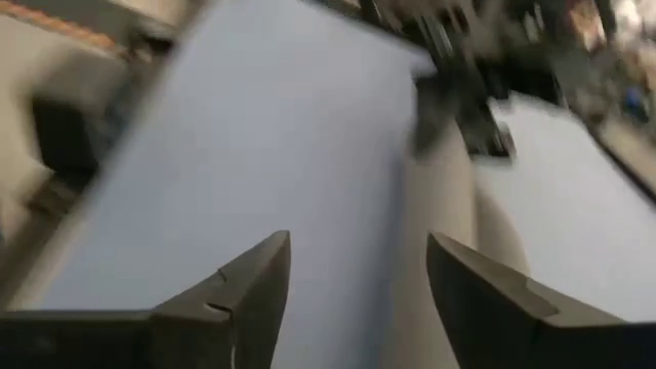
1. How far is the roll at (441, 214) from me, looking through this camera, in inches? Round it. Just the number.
10
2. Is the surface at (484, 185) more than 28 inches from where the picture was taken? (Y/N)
N
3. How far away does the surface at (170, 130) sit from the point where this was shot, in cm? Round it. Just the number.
21
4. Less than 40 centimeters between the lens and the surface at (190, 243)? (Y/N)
Y
